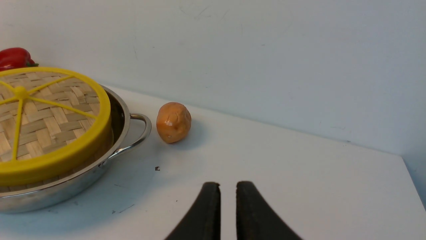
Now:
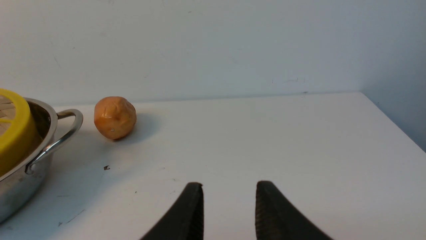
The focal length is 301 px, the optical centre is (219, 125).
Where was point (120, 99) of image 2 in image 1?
[182, 110]
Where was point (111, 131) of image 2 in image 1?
[169, 137]
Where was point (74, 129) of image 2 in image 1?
[144, 138]
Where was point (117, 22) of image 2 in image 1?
[196, 36]
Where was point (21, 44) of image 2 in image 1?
[109, 31]
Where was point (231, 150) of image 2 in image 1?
[264, 184]
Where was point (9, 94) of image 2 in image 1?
[95, 87]
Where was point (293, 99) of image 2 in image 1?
[334, 145]
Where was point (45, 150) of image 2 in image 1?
[117, 151]
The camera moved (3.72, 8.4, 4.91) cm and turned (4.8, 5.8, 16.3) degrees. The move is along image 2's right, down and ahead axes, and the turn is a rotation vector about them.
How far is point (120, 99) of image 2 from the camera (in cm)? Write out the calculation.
In image 1: (182, 110)
Lens distortion: small
Without the rotation = (182, 110) rotated by (-4.8, -5.8, -16.3) degrees = (152, 150)
Disparity in y = 150 - 99 = 51 px
Pixels from centre = 150 - 125 = 25 px
Depth = (focal length * move down - pixels from centre * move ahead) / disparity = (301 * 8.4 - 25 * 4.91) / 51 = (2528.4 - 122.75) / 51 = 2405.65 / 51 = 47.2 cm
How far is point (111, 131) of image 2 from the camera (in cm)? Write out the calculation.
In image 1: (169, 137)
Lens distortion: small
Without the rotation = (169, 137) rotated by (-4.8, -5.8, -16.3) degrees = (146, 181)
Disparity in y = 181 - 131 = 50 px
Pixels from centre = 181 - 125 = 56 px
Depth = (focal length * move down - pixels from centre * move ahead) / disparity = (301 * 8.4 - 56 * 4.91) / 50 = (2528.4 - 274.96) / 50 = 2253.44 / 50 = 45.1 cm
